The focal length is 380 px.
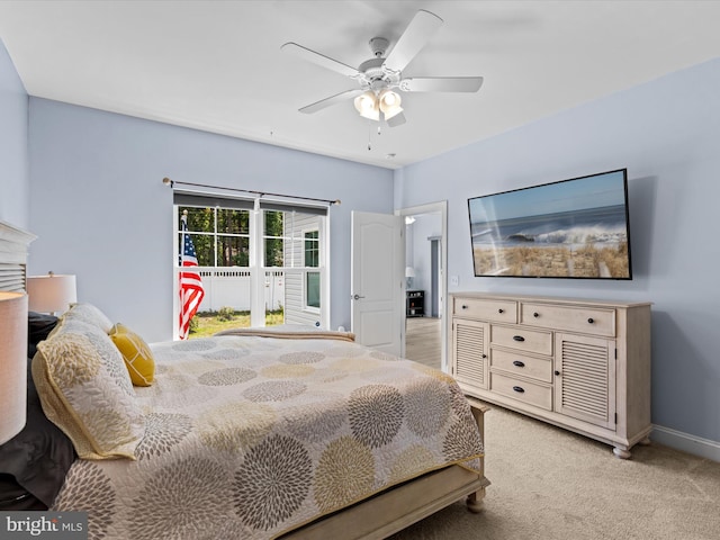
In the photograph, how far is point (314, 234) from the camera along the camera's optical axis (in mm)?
4742

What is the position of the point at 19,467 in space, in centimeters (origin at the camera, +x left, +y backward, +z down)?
(95, -105, 55)

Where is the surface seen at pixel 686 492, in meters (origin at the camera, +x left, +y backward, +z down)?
(-1.90, -2.19, 1.29)

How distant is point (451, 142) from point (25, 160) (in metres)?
3.88

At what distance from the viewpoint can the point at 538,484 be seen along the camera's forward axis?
2281mm

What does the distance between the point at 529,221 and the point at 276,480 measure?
3107mm

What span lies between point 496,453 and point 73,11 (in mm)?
3761

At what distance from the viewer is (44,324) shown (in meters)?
1.68

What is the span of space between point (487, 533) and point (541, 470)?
79 centimetres

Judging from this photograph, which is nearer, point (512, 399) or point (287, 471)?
point (287, 471)

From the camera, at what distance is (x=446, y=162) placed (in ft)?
15.0

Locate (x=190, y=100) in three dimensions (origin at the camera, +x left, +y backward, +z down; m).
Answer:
(1.42, -3.15, -1.42)

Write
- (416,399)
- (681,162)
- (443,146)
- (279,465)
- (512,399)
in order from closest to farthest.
(279,465), (416,399), (681,162), (512,399), (443,146)

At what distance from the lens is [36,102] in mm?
3064

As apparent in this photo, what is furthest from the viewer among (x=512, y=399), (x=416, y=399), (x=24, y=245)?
(x=512, y=399)

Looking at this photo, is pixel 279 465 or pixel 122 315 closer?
pixel 279 465

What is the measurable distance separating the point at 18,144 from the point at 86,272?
109cm

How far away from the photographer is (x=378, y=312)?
486 centimetres

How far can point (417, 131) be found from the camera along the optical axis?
3.83m

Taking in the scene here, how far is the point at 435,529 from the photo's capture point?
6.17 feet

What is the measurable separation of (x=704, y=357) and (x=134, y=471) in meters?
3.40

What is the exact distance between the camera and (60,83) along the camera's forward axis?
112 inches

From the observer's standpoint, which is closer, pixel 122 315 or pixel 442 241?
pixel 122 315
